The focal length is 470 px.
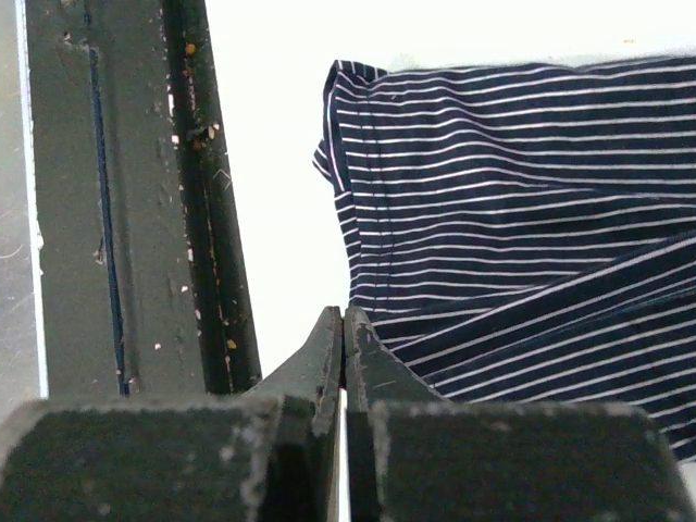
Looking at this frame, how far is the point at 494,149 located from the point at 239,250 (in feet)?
0.499

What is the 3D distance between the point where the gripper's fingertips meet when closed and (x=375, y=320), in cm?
8.5

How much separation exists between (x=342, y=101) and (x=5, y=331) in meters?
0.279

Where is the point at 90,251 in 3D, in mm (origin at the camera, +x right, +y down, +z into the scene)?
(-168, -6, 303)

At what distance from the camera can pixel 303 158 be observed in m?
0.268

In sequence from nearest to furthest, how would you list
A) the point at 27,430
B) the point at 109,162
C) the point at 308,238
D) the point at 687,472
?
the point at 27,430
the point at 687,472
the point at 308,238
the point at 109,162

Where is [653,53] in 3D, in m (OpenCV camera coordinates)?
(0.142, -0.096, 0.216)

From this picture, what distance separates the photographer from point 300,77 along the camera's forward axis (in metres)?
0.275

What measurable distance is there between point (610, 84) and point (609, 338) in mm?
116

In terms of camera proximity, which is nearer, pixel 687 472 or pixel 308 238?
pixel 687 472

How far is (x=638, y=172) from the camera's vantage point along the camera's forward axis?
8.27 inches

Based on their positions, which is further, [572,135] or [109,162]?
[109,162]

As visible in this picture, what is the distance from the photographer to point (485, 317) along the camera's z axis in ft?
0.709

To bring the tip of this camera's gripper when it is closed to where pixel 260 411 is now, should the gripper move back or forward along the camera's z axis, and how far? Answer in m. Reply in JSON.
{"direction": "back", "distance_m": 0.115}

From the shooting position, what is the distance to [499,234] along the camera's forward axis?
0.724 feet

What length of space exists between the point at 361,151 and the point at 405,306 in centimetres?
8.1

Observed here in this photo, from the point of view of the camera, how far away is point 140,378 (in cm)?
28.1

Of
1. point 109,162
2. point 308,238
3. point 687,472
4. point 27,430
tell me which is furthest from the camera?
point 109,162

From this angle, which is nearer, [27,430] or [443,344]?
[27,430]

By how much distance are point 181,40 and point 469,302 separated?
0.837 feet

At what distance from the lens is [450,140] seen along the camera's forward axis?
0.749 ft

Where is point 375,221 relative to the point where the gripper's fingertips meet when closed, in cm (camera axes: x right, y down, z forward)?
(1.5, -3.8, 8.7)

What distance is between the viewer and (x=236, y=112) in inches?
11.27

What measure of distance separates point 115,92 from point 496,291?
0.915ft

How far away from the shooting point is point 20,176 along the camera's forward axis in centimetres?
33.4

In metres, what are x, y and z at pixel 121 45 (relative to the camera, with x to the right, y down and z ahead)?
(-0.157, -0.149, 0.320)

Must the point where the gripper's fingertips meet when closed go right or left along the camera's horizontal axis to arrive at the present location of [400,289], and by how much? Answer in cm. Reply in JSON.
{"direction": "right", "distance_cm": 2.7}
